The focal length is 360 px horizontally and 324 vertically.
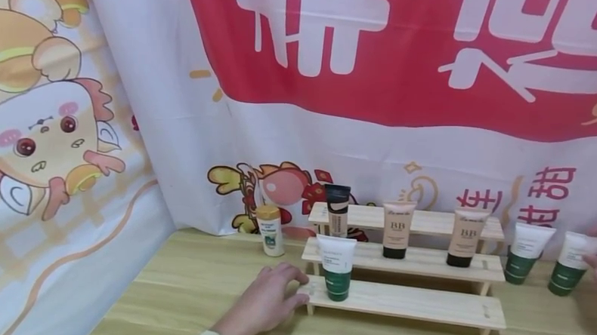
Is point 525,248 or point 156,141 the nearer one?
point 525,248

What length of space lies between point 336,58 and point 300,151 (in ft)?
0.64

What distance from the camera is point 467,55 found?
0.46 m

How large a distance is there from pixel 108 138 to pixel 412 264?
1.729ft

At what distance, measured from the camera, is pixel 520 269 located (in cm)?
56.0

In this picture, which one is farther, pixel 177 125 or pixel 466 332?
pixel 177 125

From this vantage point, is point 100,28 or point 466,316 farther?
point 100,28

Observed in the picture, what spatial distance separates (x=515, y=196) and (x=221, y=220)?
0.54 metres

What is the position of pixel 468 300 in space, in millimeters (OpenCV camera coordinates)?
(249, 218, 508)

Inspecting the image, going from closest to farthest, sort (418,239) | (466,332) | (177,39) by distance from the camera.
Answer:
(466,332) → (177,39) → (418,239)

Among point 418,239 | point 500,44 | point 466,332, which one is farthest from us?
point 418,239

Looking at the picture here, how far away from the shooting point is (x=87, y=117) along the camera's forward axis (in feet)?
1.84

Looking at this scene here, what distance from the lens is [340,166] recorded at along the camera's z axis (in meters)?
0.61

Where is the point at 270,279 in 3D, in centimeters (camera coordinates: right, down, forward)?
(-3.7, 17.2, 50.1)

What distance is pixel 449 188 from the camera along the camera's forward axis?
579 mm

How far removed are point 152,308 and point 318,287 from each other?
0.28 metres

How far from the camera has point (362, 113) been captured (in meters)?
0.53

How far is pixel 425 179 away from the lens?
1.902 ft

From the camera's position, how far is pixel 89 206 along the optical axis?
0.58m

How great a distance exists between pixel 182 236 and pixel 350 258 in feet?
1.33

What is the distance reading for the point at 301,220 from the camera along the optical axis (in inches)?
27.26

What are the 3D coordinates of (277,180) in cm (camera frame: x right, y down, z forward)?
(-3.5, 2.7, 64.8)

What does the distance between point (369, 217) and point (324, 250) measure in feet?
0.54
